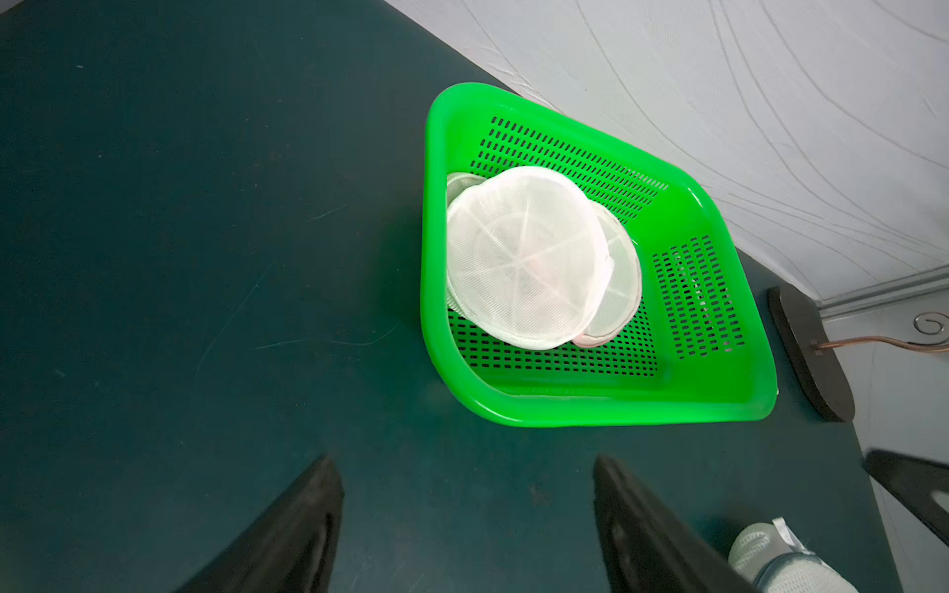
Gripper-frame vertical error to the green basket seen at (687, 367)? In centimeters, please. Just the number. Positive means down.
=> 16.3
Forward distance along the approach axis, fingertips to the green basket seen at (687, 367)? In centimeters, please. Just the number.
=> 24.0
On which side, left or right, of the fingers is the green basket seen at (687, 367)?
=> right
